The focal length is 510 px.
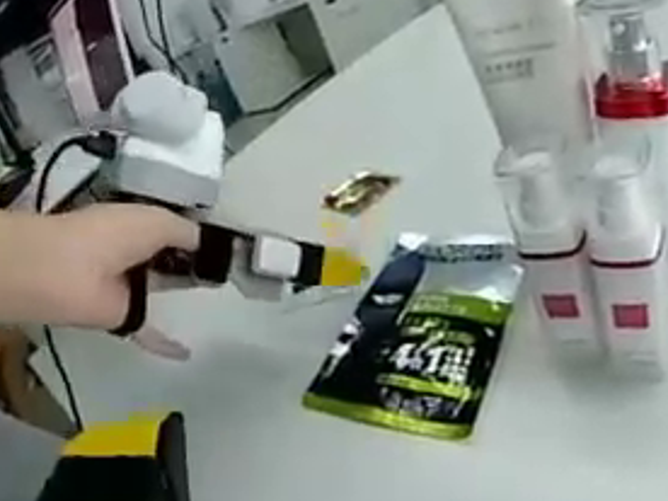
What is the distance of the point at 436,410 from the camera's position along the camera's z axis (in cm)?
26.0

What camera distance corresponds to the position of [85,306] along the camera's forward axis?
9.66 inches

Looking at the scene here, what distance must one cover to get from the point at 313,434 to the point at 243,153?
0.585 metres

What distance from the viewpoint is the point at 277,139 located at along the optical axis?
77.4cm

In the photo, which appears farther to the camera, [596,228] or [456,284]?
[456,284]

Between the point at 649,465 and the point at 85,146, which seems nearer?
the point at 649,465

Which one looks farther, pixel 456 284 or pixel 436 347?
pixel 456 284

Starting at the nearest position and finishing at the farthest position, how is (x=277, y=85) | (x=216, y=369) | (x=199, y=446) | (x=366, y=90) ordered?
1. (x=199, y=446)
2. (x=216, y=369)
3. (x=366, y=90)
4. (x=277, y=85)

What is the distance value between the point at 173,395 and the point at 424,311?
21.4 centimetres

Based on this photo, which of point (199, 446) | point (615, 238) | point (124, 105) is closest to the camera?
point (615, 238)

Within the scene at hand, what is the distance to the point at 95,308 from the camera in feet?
0.826

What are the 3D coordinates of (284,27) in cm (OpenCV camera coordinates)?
(-45.6, -170.0, 371.7)

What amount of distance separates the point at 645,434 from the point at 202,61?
422.4cm

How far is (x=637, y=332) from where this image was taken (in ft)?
0.605

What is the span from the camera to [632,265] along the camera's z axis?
165 millimetres

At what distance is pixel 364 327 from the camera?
33.8 centimetres

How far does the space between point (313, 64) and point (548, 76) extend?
390.9 cm

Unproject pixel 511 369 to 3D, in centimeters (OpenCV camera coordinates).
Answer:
(9.3, 6.6, 25.8)

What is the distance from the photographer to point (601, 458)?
192 mm

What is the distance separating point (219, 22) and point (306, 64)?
0.839 m

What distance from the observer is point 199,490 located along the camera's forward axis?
0.965ft

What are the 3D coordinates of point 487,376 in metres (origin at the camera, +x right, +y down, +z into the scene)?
(0.079, 0.069, 0.258)

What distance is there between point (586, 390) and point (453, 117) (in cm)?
39.8
